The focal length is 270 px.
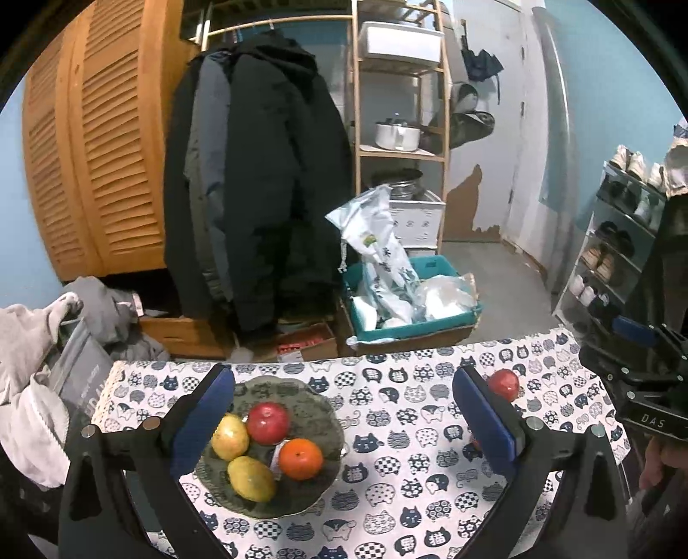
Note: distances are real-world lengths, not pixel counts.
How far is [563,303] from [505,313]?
372 millimetres

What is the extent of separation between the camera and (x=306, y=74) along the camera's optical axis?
530 millimetres

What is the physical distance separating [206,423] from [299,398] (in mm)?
390

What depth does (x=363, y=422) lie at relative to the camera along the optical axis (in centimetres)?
38.3

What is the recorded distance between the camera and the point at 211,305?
653 millimetres

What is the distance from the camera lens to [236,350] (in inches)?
37.89

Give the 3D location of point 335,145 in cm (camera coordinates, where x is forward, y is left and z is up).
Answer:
(68.1, 2.0, 41.8)

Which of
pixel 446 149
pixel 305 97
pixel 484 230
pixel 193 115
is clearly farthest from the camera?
pixel 484 230

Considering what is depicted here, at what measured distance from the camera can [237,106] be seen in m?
0.43

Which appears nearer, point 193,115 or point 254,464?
point 254,464

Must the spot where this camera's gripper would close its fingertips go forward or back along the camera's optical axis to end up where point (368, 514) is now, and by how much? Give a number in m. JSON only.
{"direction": "forward", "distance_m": 0.133}

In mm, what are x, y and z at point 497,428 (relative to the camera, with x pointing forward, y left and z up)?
(67, -51, -45)

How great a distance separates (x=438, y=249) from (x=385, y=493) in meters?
0.77

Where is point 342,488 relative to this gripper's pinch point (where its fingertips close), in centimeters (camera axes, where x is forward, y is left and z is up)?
(17.5, 0.0, -25.4)

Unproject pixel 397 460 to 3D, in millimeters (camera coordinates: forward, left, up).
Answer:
(334, -85, -257)

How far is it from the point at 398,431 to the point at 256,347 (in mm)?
635

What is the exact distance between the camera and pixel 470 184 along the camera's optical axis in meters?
1.53

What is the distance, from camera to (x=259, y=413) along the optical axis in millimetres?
358

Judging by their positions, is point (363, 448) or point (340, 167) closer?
point (363, 448)

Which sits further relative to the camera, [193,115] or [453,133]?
[453,133]

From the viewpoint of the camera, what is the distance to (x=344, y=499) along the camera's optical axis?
0.29 m

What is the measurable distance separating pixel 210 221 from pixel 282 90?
1.130ft

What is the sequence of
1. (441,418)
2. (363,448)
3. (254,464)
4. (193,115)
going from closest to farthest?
1. (254,464)
2. (363,448)
3. (441,418)
4. (193,115)

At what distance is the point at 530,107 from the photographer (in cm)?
111.6

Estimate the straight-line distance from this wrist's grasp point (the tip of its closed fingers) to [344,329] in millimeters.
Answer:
607

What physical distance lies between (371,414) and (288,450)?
0.15 m

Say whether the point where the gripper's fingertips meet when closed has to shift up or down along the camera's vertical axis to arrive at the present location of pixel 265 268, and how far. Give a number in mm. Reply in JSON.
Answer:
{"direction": "up", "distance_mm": 84}
